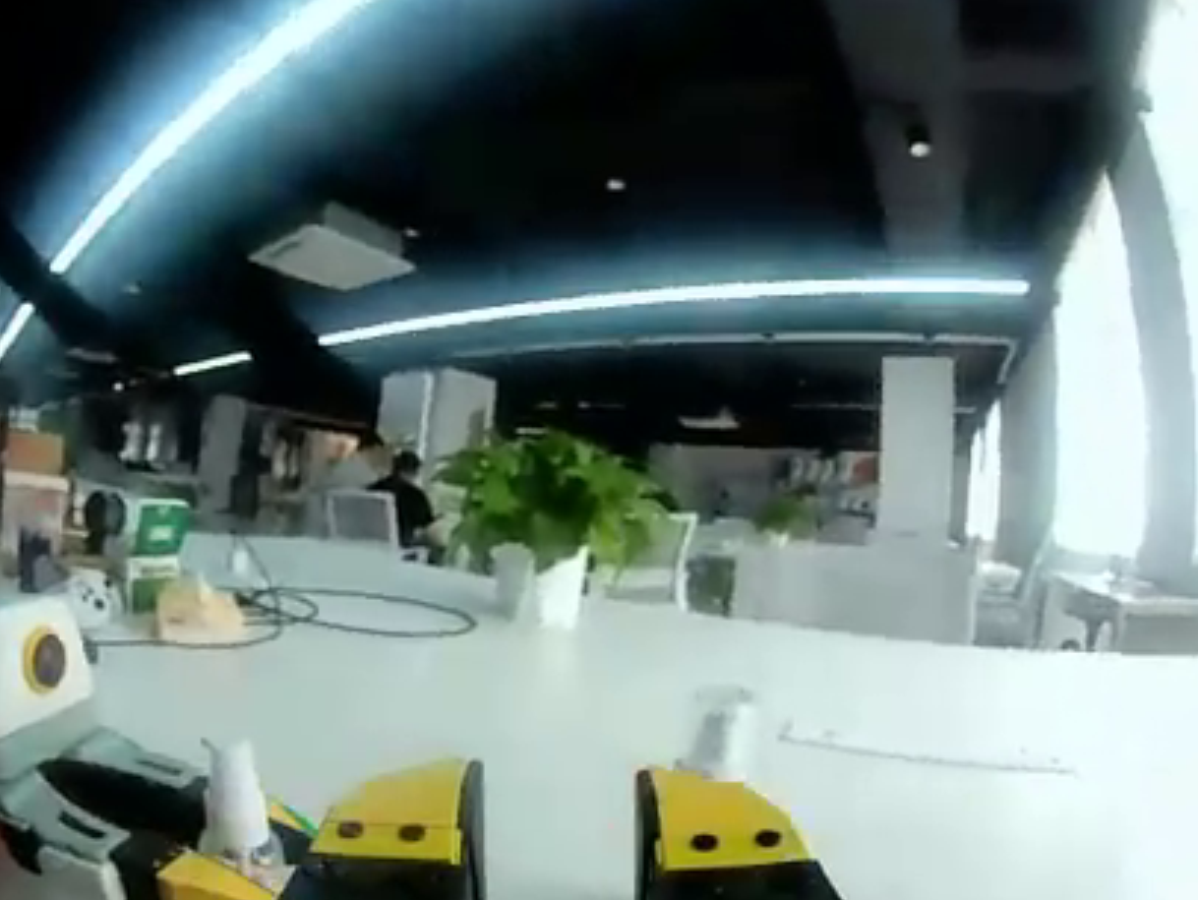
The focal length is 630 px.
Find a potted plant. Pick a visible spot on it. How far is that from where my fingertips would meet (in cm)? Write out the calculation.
Where the fingertips would meet: at (633, 727), depth: about 12.8 cm
Potted plant: at (550, 514), depth: about 93.9 cm
Ahead = object depth - fingertip depth = 93.9 - 12.8 = 81.1 cm
Right of the fingertips: about -5.8 cm
Down from the fingertips: about 1.0 cm
Distance = sqrt(ahead^2 + right^2 + down^2) = sqrt(81.1^2 + (-5.8)^2 + 1.0^2) = 81.3 cm
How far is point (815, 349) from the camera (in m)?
4.88
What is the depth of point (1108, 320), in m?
2.23
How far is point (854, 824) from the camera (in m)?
0.35
